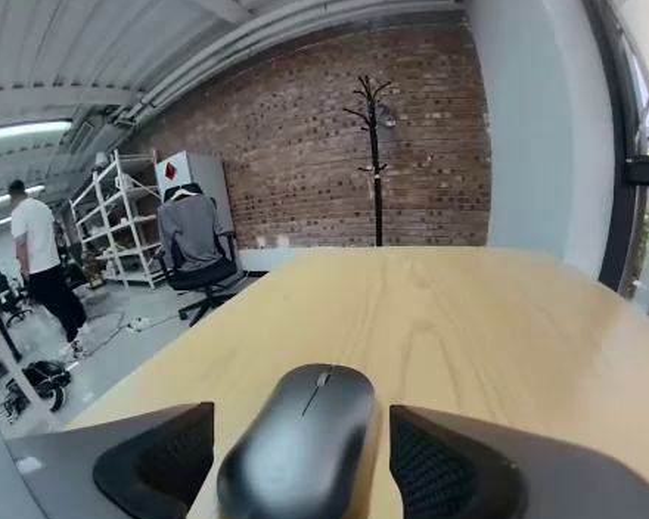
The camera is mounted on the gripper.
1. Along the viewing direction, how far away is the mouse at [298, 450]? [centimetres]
6.2 cm
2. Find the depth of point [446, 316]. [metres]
0.212 m
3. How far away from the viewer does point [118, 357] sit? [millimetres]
1153 mm
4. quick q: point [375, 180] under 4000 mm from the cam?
yes
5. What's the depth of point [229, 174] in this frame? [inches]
95.5 in
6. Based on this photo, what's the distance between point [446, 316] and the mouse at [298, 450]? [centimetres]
20.3 cm
